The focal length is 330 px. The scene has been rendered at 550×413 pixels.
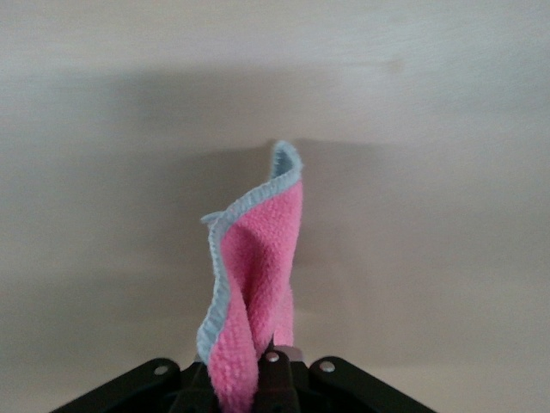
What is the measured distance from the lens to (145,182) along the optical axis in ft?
0.701

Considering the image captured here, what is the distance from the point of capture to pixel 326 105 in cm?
19.2

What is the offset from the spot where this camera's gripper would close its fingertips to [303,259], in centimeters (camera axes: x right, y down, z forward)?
(2.9, -2.4, 6.5)

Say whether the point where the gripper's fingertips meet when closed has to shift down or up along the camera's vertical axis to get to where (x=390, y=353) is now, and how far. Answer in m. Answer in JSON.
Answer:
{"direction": "down", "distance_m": 0.053}

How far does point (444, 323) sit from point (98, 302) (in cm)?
25.9

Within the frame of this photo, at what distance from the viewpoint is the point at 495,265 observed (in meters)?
0.225

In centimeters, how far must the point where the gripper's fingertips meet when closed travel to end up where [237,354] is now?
6.6

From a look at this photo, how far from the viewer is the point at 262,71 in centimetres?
18.7

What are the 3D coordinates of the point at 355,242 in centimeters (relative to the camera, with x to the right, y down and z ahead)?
(5.2, 2.3, 22.3)

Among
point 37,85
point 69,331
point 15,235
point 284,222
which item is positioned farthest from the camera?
point 69,331

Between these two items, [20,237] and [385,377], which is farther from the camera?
[385,377]

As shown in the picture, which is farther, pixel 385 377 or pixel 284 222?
pixel 385 377

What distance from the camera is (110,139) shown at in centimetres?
20.5

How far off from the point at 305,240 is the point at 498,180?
126 millimetres

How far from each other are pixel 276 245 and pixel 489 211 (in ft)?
0.524

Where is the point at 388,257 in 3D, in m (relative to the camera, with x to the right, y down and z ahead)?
(0.076, 0.034, 0.226)

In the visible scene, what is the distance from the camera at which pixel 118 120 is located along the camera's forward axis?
0.200 m

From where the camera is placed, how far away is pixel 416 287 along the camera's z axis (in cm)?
23.4

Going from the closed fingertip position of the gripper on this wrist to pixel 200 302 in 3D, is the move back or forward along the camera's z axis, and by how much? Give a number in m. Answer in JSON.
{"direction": "forward", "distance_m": 0.081}

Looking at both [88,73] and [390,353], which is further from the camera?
[390,353]

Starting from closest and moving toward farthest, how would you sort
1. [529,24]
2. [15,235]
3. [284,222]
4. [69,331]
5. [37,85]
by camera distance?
[284,222], [529,24], [37,85], [15,235], [69,331]

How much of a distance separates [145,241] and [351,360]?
17.9cm

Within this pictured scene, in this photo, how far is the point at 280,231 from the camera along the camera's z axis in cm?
13.1

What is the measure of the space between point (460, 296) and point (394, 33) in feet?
0.591

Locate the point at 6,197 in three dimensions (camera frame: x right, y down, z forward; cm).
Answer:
(-18.2, -0.7, 22.1)

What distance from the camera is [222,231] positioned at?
0.413ft

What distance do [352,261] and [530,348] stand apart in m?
0.156
